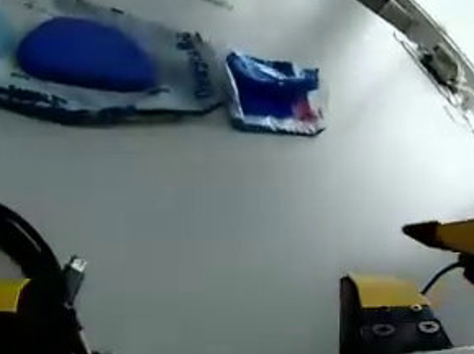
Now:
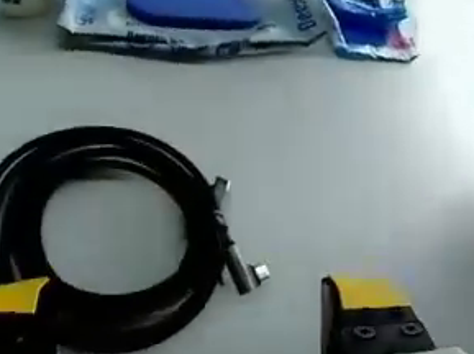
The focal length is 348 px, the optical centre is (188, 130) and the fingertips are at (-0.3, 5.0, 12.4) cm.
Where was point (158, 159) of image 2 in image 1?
[10, 233]
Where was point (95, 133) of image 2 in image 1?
out of view
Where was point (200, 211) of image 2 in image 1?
[47, 295]
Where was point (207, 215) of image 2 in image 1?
[56, 299]
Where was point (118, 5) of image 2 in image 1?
[9, 53]
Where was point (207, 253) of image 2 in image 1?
[50, 339]
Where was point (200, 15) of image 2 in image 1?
[92, 72]
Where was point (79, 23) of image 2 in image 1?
out of view
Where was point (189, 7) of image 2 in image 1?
[82, 62]
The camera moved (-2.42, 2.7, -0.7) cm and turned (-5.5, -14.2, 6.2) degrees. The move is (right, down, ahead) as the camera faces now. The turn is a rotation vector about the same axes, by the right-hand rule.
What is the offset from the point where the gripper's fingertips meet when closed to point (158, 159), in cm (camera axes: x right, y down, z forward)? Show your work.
Same point in image 1: (10, 233)
Lens distortion: too large to triangulate
Depth by eye: about 16.9 cm
Right of the camera = (x - centre x) * depth / focal length = (158 - 188) * 16.9 / 348 = -1.5 cm
Down from the camera = (y - centre y) * depth / focal length = (159 - 130) * 16.9 / 348 = 1.4 cm
Offset = (right, down, depth) - fingertips = (-1.5, 1.4, 16.9) - (-0.3, 5.0, 12.4) = (-1.2, -3.6, 4.5) cm
Would closing now pinch that exact spot? no
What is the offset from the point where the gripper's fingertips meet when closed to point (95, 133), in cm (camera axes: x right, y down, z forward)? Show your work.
Same point in image 1: out of view, so can't triangulate
Depth by eye: about 16.8 cm
Right of the camera = (x - centre x) * depth / focal length = (95 - 188) * 16.8 / 348 = -4.5 cm
Down from the camera = (y - centre y) * depth / focal length = (133 - 130) * 16.8 / 348 = 0.1 cm
Offset = (right, down, depth) - fingertips = (-4.5, 0.1, 16.8) - (-0.3, 5.0, 12.4) = (-4.2, -4.9, 4.4) cm
Would closing now pinch that exact spot? no
